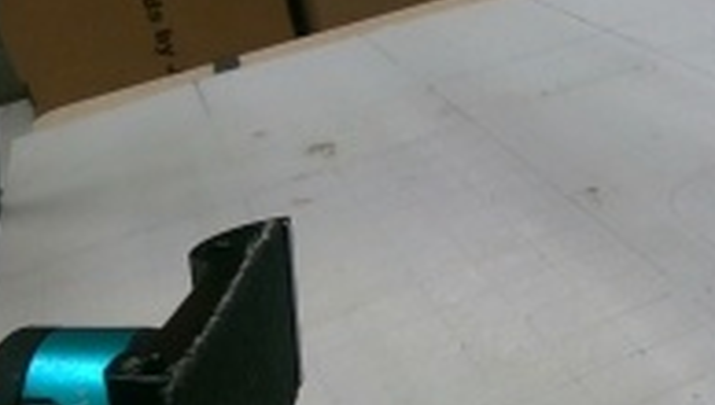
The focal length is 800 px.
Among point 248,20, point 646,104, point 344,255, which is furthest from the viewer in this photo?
point 248,20

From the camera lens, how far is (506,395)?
24.4 cm

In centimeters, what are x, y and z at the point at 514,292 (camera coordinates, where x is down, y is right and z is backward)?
(3.3, 5.8, -28.9)

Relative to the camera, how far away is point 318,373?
27.5 centimetres

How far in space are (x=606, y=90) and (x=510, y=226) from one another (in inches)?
5.51

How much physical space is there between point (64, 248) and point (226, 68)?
0.850 feet

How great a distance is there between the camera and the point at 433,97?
47.1 cm

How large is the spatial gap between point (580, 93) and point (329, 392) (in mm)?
243

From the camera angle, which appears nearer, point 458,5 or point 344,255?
point 344,255

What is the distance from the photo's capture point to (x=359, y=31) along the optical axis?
26.08 inches

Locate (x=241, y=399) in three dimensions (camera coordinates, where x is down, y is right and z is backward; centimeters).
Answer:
(2.0, -1.2, -8.4)

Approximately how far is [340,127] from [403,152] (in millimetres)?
59

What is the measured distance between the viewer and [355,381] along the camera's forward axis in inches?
10.55

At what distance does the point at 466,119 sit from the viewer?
43.3cm

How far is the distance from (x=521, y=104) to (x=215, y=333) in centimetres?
37.6

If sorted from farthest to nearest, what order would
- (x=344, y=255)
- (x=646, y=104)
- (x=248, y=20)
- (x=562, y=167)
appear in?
(x=248, y=20) > (x=646, y=104) > (x=562, y=167) > (x=344, y=255)

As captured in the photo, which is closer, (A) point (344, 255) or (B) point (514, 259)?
(B) point (514, 259)

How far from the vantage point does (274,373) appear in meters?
0.094

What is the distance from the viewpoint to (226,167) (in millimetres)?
445

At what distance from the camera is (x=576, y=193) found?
34.1 cm

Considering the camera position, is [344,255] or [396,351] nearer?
[396,351]

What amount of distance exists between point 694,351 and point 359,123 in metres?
0.260

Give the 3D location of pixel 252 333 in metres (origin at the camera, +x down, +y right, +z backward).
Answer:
(0.014, -0.011, -0.089)
